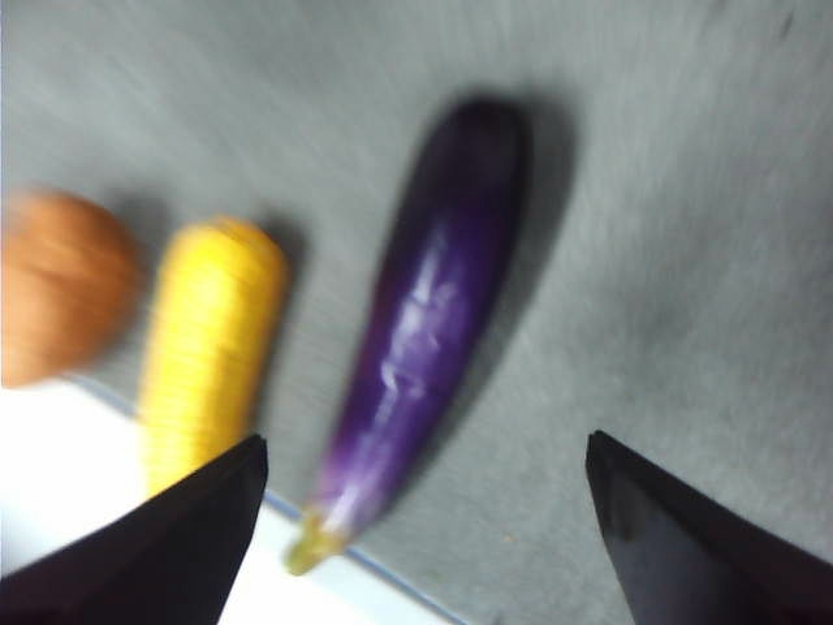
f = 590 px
To keep the corn from colliding with the eggplant, which sideways direction in the image should it not be moved, right or left? Right
To line the eggplant up vertically with the corn in the picture, must the eggplant slide to the left? Yes
